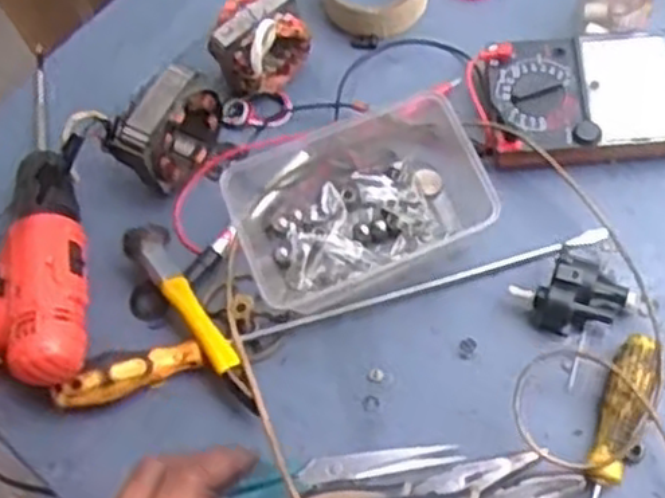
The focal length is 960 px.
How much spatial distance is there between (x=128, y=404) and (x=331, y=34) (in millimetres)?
330

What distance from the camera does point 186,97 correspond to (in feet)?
2.31

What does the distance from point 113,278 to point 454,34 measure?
13.15 inches

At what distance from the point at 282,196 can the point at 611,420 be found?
290 millimetres

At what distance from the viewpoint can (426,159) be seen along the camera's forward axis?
28.99 inches

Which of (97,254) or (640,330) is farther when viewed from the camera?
(97,254)

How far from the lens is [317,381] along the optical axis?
2.260 ft

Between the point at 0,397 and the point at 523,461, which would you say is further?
the point at 0,397

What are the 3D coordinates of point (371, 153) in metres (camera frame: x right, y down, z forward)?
(0.030, -0.072, 0.727)

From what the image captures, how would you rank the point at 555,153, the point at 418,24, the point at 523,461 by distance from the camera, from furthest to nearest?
the point at 418,24
the point at 555,153
the point at 523,461

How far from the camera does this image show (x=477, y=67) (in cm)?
72.8

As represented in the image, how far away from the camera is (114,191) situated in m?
0.72

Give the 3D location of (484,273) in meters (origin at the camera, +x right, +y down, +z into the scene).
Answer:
(0.110, 0.018, 0.685)

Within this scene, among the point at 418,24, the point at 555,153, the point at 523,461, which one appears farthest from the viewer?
the point at 418,24

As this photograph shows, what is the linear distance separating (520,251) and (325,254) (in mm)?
148

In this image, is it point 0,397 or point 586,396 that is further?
point 0,397

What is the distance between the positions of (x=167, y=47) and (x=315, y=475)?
0.40 meters

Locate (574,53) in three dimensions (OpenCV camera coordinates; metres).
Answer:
(0.186, -0.152, 0.720)

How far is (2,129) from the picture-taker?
80.9cm

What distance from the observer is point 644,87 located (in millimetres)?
874

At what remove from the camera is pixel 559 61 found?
72.1 centimetres

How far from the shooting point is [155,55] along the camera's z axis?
841 millimetres

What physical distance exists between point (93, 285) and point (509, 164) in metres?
0.32
